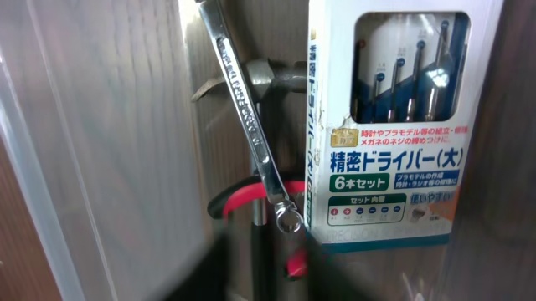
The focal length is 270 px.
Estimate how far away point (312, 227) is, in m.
0.14
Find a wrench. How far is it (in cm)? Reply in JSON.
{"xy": [247, 109], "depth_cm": 14.1}
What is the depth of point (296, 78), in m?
0.15
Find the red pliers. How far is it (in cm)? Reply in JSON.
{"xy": [239, 199], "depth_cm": 15.6}
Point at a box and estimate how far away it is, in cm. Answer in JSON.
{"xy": [394, 125], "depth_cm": 12.2}
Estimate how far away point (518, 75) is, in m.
0.14
